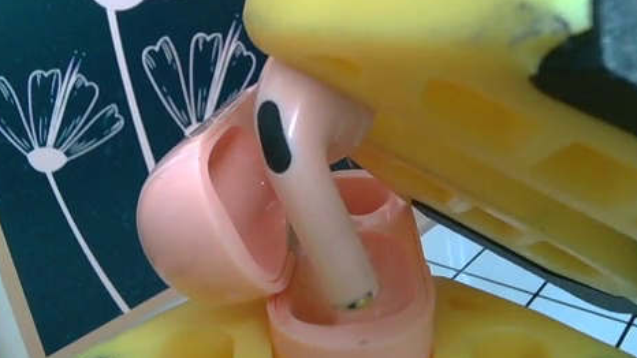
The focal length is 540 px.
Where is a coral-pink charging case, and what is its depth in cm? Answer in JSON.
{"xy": [212, 222], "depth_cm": 6.0}
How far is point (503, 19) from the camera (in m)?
0.04
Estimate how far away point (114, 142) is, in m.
0.49
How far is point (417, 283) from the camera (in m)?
0.07
